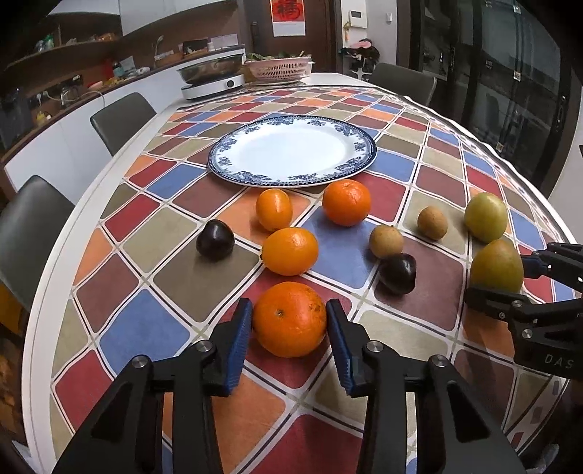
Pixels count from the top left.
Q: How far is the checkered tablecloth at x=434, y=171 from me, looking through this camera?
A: The checkered tablecloth at x=434, y=171 lies at roughly 9.3 in from the camera.
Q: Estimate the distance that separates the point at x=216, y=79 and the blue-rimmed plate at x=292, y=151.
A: The direct distance between the point at x=216, y=79 and the blue-rimmed plate at x=292, y=151 works out to 24.6 in.
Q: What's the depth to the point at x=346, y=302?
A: The distance from the camera to the point at x=346, y=302 is 5.4 in.
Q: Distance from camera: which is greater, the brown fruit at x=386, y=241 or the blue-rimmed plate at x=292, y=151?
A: Given the brown fruit at x=386, y=241 and the blue-rimmed plate at x=292, y=151, the farther one from the lens is the blue-rimmed plate.
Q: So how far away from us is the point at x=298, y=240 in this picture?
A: The camera is separated from the point at x=298, y=240 by 5.5 in.
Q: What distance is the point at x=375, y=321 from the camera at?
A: The point at x=375, y=321 lies at roughly 5.0 in from the camera.
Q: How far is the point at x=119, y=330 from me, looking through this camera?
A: From where the picture was taken, the point at x=119, y=330 is about 5.1 in away.
